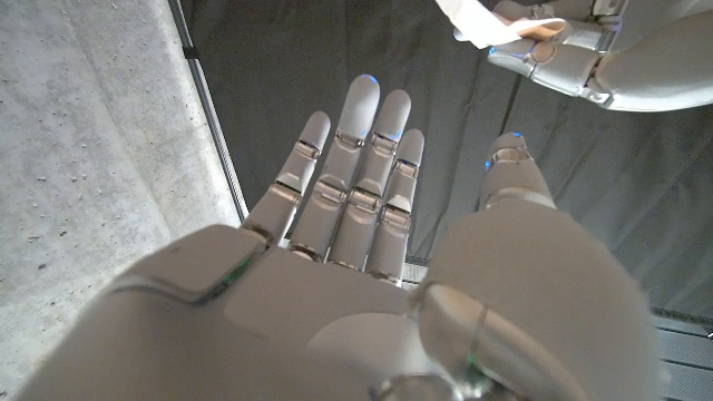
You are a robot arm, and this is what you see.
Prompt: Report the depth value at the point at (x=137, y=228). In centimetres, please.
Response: 57.9 centimetres

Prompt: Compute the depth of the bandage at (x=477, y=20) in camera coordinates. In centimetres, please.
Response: 14.9 centimetres

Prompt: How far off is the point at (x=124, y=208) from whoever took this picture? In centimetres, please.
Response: 54.2 centimetres

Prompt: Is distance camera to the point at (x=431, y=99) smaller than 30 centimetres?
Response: nope

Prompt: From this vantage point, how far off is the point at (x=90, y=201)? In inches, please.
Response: 18.9 inches

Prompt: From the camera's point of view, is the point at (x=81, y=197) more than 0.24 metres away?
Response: yep

